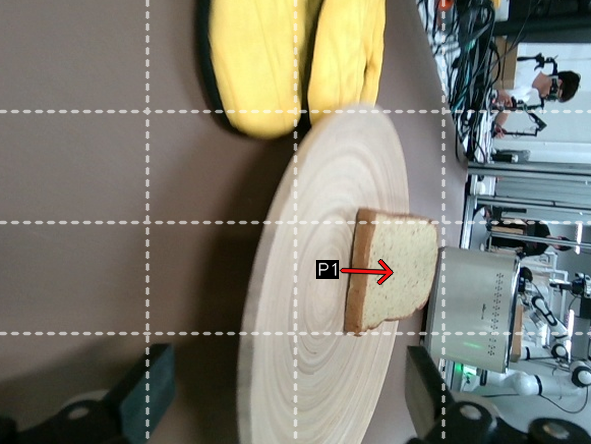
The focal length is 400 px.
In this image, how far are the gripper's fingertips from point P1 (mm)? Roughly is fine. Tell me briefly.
About 201 millimetres from point P1.
